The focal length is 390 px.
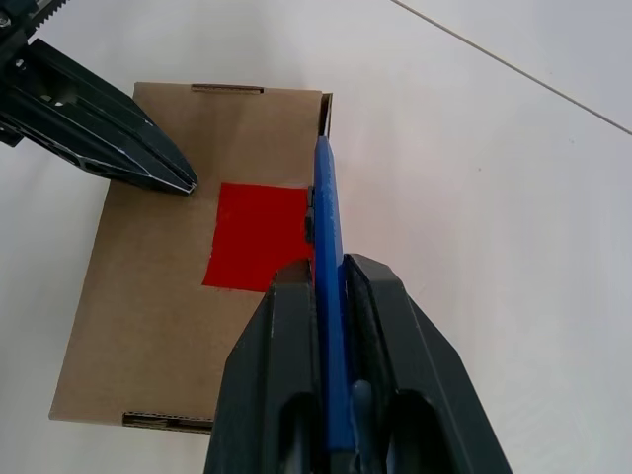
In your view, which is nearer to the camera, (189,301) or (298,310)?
(298,310)

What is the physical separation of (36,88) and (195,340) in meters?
0.104

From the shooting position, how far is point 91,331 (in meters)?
0.130

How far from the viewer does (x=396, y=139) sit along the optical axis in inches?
9.45

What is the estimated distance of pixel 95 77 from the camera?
142 mm

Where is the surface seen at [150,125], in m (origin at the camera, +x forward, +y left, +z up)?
(0.143, 0.058, 0.040)

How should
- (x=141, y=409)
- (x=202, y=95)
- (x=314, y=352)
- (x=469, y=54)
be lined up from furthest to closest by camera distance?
1. (x=469, y=54)
2. (x=202, y=95)
3. (x=141, y=409)
4. (x=314, y=352)

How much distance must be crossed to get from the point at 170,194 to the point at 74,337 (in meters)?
0.059

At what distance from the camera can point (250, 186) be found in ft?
0.491

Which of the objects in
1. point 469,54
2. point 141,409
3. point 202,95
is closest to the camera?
point 141,409

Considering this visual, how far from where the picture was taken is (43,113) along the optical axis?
0.130 m

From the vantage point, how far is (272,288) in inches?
2.88

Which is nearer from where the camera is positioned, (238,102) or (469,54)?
(238,102)

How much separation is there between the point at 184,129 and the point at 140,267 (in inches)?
2.34

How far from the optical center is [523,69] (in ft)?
0.839

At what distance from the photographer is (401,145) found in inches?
9.39

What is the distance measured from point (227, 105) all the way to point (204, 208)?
48 mm

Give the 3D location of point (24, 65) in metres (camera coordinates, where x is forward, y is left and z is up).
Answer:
(0.134, 0.098, 0.059)

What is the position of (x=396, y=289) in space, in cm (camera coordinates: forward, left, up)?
(7.4, -1.7, -1.0)

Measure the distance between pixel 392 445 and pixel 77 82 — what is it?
0.498 feet

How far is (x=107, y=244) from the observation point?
143 millimetres

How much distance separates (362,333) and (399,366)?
0.010 metres

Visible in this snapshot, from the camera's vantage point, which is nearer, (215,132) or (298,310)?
(298,310)
